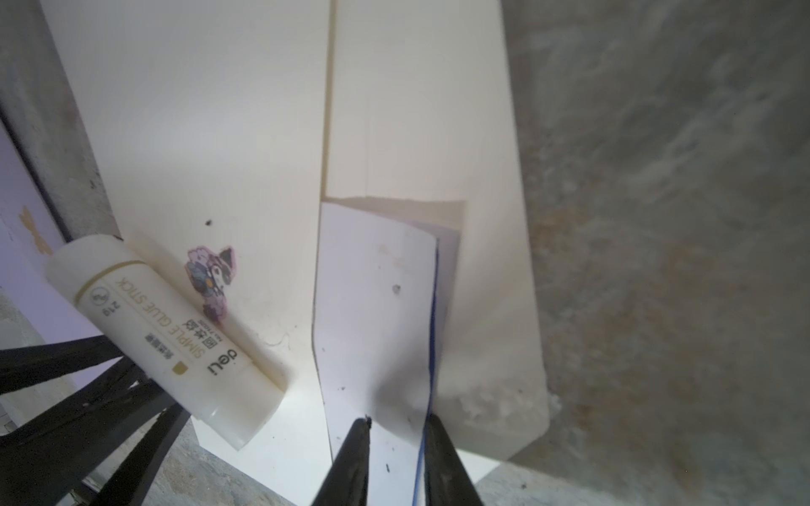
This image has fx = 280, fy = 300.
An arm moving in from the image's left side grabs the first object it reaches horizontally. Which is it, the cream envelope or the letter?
the cream envelope
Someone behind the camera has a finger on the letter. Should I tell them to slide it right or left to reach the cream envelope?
left
